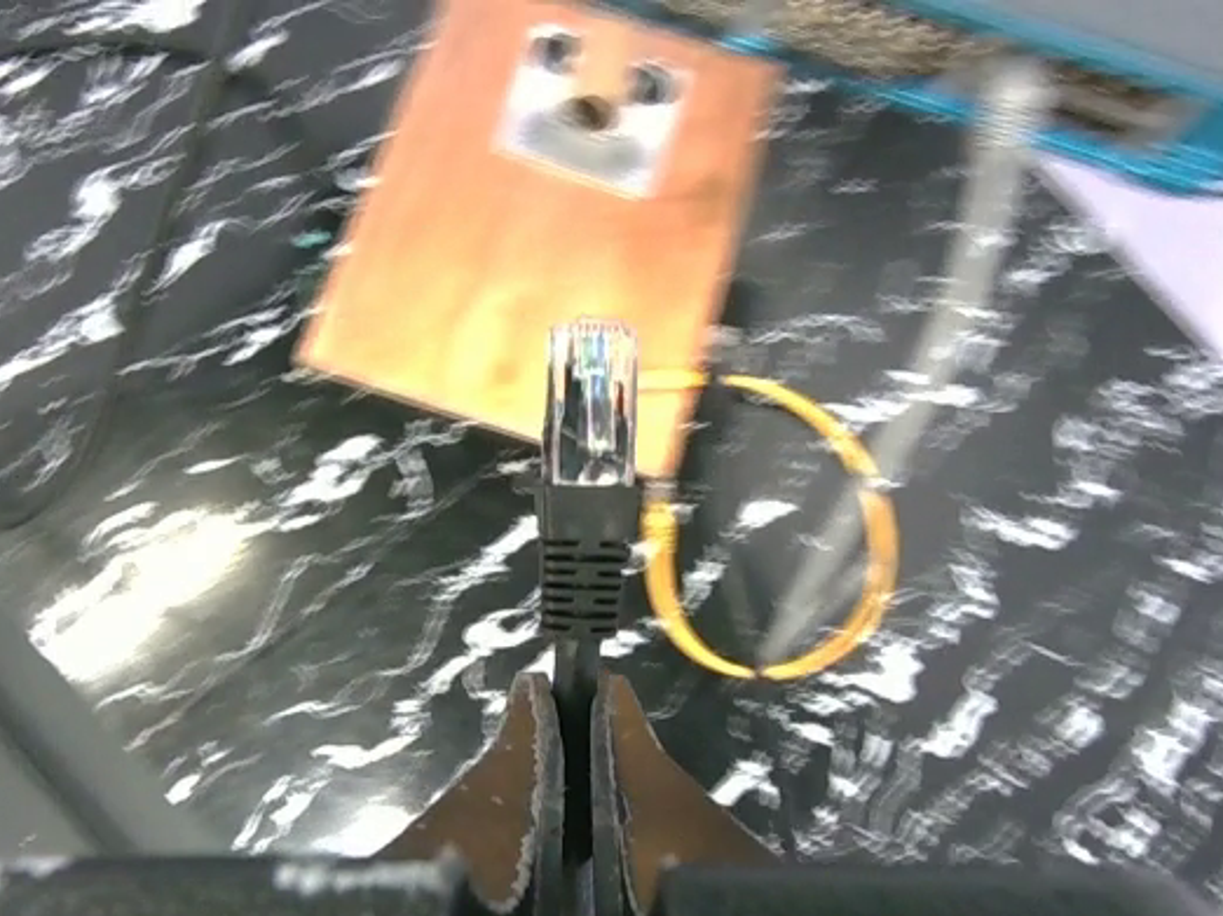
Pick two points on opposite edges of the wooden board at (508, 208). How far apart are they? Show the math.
Physical size: about 22.7 cm
Edge pixels: (375, 168), (727, 275)
Apparent size = sqrt((727 - 375)^2 + (275 - 168)^2) = 368 px
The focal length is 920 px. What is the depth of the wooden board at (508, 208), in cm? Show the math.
Depth = focal length * physical size / apparent size = 920 * 22.7 / 368 = 56.8 cm
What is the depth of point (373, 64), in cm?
58.3
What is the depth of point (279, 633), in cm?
50.5
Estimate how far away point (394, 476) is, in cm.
53.3
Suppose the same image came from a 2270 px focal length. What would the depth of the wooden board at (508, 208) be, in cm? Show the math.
Depth = focal length * physical size / apparent size = 2270 * 22.7 / 368 = 140.0 cm
